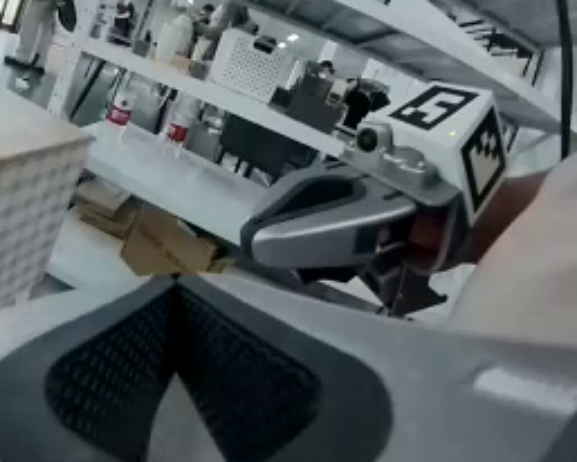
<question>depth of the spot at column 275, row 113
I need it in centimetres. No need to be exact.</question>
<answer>Close to 99 centimetres.</answer>
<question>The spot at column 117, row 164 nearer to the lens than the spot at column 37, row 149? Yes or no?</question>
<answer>no</answer>
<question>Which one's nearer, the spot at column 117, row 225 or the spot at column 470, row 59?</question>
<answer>Pretty sure it's the spot at column 470, row 59.</answer>
